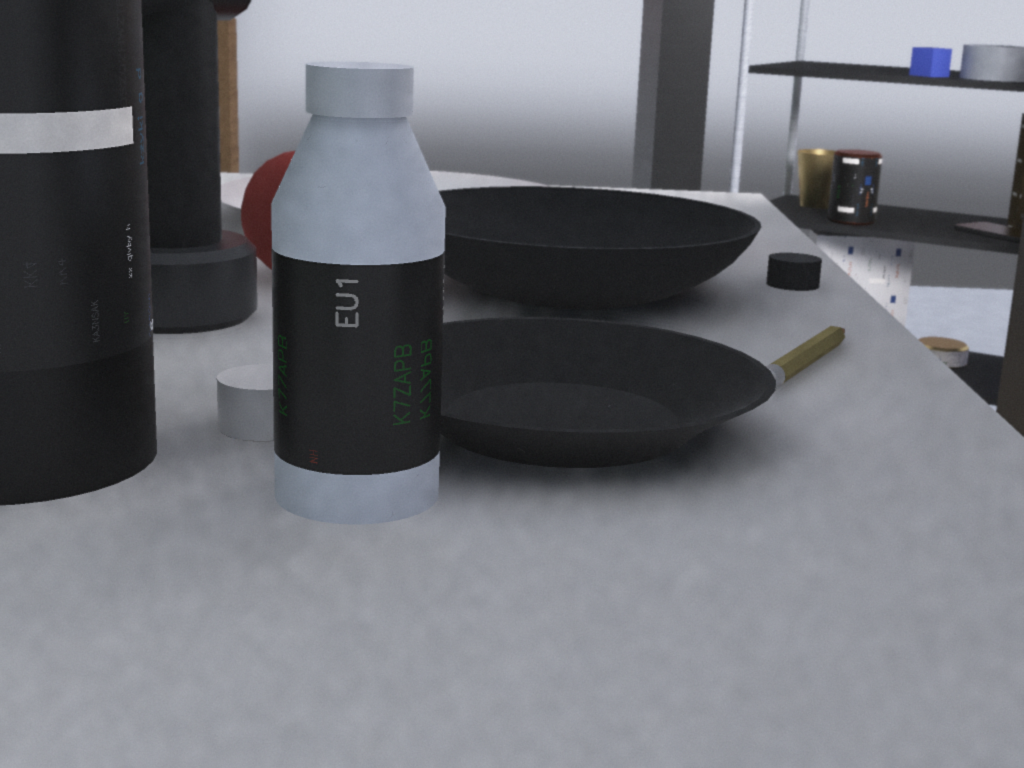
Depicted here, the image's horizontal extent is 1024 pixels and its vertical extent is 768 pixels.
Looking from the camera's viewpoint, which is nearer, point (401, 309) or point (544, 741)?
point (544, 741)

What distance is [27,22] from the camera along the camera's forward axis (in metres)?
0.370

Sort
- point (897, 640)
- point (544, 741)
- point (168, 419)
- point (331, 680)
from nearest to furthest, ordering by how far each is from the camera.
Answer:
point (544, 741) < point (331, 680) < point (897, 640) < point (168, 419)

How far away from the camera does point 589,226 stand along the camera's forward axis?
77.6 centimetres

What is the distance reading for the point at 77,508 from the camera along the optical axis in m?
0.402

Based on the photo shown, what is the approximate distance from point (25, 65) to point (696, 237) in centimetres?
43.4

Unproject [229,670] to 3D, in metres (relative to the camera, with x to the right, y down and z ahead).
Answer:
(-0.064, 0.064, 0.313)

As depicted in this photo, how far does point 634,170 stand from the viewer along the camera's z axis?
2.213 m

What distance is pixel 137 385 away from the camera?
426 mm

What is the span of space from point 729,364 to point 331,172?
19.2 centimetres

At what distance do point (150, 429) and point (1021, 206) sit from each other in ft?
6.479

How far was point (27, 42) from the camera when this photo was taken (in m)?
0.371

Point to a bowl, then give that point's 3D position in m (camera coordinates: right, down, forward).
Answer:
(587, 227), at (0.042, -0.087, 0.775)

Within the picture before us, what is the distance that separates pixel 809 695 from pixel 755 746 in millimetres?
28

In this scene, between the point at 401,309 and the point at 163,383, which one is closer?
the point at 401,309

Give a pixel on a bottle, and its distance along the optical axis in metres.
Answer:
(357, 304), 0.380 metres

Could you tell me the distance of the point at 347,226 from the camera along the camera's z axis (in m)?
0.374

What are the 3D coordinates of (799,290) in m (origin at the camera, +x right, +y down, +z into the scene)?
(0.151, -0.049, 0.729)

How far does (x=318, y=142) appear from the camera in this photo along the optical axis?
14.95 inches
